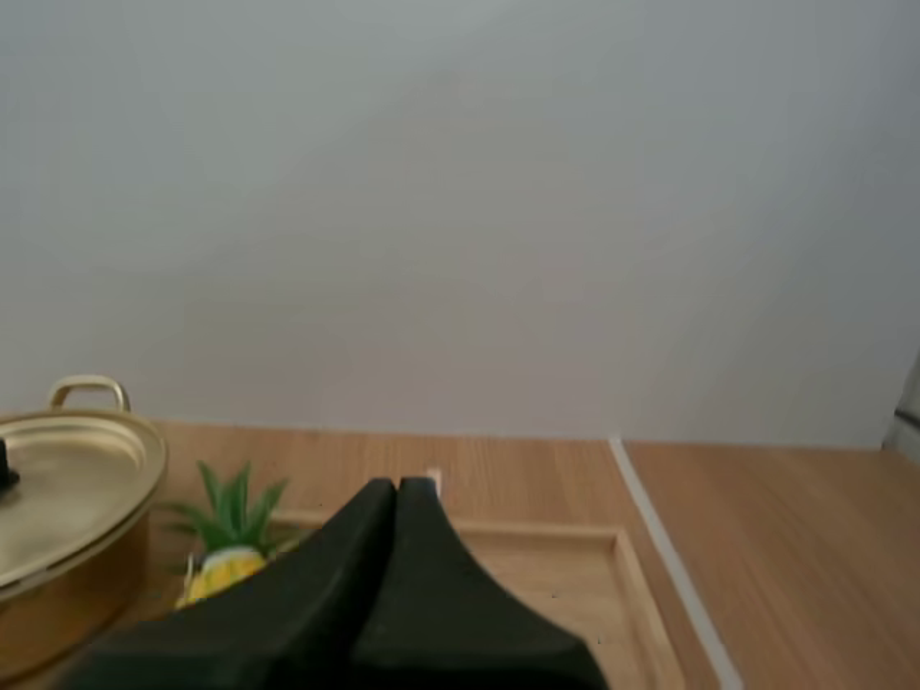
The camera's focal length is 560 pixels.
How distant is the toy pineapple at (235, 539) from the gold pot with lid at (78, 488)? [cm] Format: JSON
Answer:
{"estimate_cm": 9.5}
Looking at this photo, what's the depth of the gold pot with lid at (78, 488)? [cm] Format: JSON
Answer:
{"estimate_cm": 30.4}
